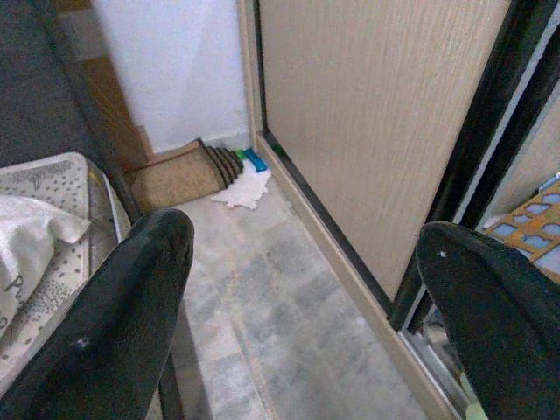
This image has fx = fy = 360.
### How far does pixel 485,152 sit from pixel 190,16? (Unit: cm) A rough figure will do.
89 cm

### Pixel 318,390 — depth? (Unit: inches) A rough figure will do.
30 in

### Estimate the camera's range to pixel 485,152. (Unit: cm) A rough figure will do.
45 cm

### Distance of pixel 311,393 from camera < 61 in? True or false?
true

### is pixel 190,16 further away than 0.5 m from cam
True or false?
true

